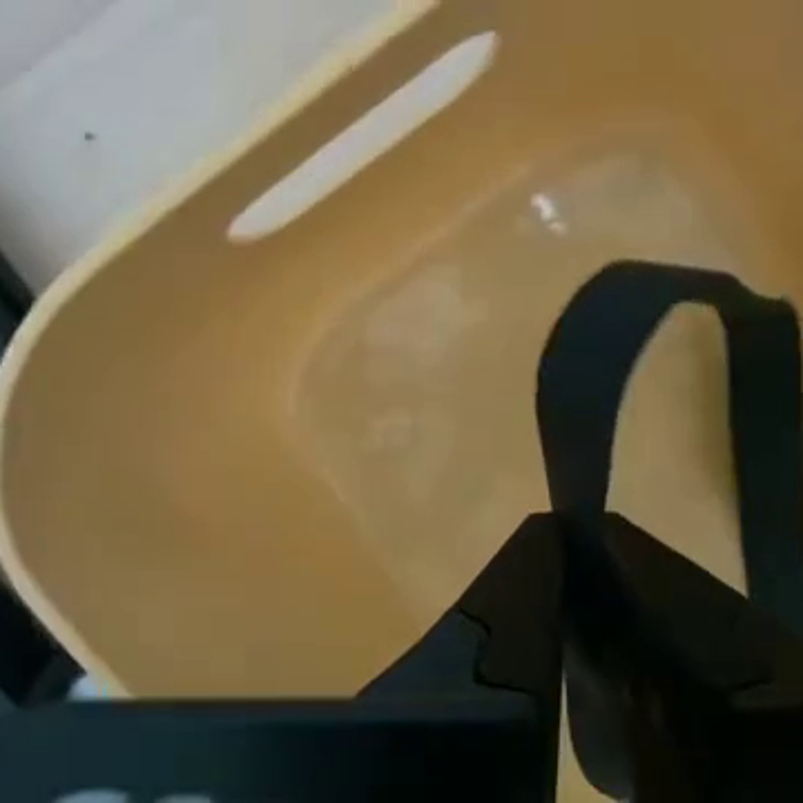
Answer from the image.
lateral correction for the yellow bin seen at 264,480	Left
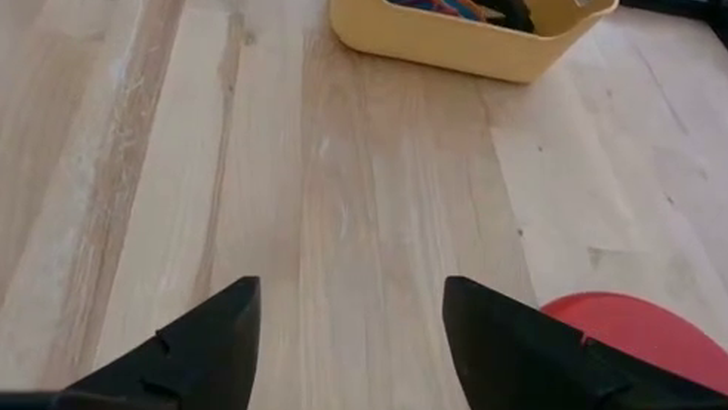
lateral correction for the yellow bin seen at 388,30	Right
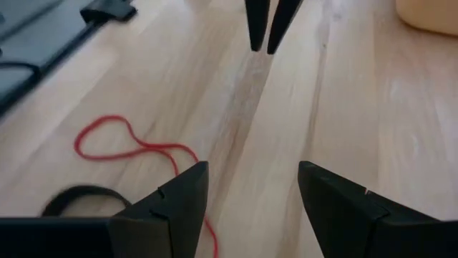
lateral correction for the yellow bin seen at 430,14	Right
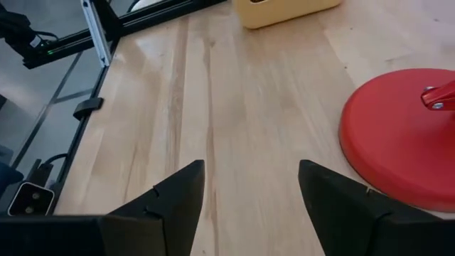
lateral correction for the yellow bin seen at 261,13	Right
